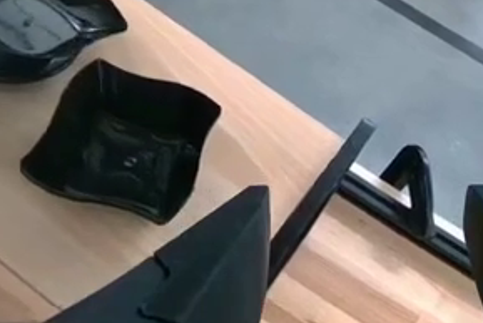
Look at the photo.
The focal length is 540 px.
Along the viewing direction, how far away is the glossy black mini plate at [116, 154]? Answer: ~13.0 inches
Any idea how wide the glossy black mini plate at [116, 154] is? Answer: ~3.4 inches
